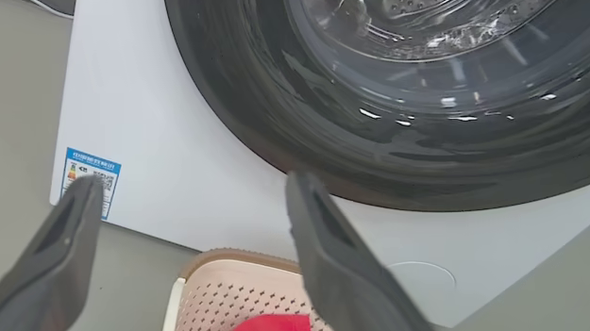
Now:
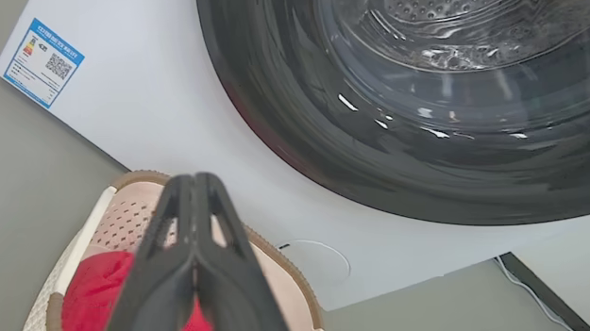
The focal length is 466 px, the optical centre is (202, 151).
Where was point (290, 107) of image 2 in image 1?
[322, 141]
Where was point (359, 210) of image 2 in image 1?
[438, 215]
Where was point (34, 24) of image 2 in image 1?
[69, 152]
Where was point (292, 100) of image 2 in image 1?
[321, 135]
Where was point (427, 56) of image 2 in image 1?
[431, 47]
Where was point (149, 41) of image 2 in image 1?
[170, 128]
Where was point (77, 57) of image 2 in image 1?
[115, 167]
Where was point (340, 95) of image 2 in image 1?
[367, 113]
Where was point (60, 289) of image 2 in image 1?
out of view
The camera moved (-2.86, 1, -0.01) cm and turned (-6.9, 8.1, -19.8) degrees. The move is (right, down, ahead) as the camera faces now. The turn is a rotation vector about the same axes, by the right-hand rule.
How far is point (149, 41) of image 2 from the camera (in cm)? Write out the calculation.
Same point in image 1: (170, 128)
Lens distortion: small
Without the rotation = (170, 128) rotated by (6.9, -8.1, 19.8) degrees = (123, 50)
Parallax in x = 123 - 149 = -26 px
Pixels from centre = 123 - 202 = -79 px
Depth = (focal length * move right - pixels from centre * move ahead) / parallax = (466 * (-2.86) - (-79) * (-0.01)) / (-26) = (-1332.76 - 0.79) / (-26) = -1333.55 / (-26) = 51.3 cm
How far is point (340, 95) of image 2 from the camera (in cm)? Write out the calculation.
Same point in image 1: (367, 113)
Lens distortion: small
Without the rotation = (367, 113) rotated by (6.9, -8.1, 19.8) degrees = (311, 105)
Parallax in x = 311 - 340 = -29 px
Pixels from centre = 311 - 202 = 109 px
Depth = (focal length * move right - pixels from centre * move ahead) / parallax = (466 * (-2.86) - 109 * (-0.01)) / (-29) = (-1332.76 - (-1.09)) / (-29) = -1331.67 / (-29) = 45.9 cm
